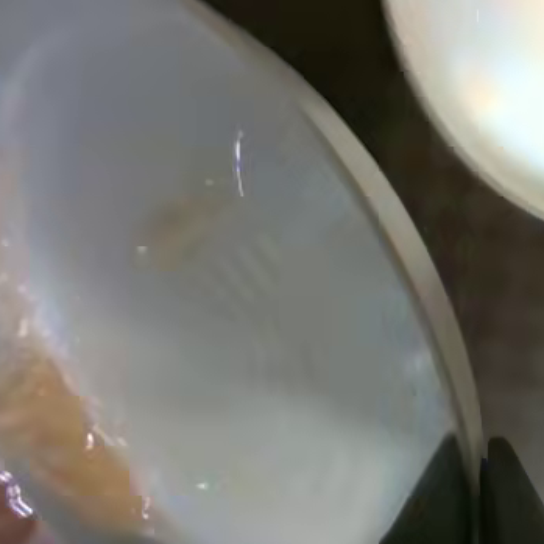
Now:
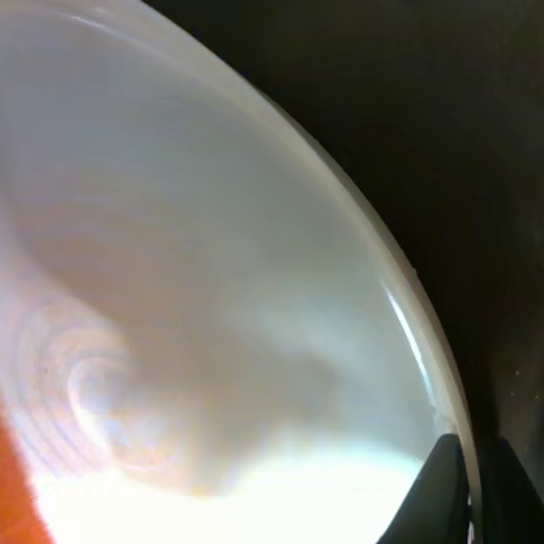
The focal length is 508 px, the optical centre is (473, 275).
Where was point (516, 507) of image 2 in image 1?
on the gripper
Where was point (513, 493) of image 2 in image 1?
on the gripper
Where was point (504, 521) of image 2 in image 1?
on the gripper
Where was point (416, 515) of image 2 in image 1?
on the gripper
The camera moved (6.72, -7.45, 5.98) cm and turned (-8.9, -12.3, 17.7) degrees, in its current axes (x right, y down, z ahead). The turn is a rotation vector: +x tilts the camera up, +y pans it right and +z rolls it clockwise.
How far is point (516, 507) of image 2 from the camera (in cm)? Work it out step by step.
In image 1: it moves with the camera, so can't triangulate
Depth by eye ≈ 6.6 cm
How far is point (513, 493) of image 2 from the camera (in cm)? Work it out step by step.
In image 1: it moves with the camera, so can't triangulate
Depth by eye ≈ 7.0 cm
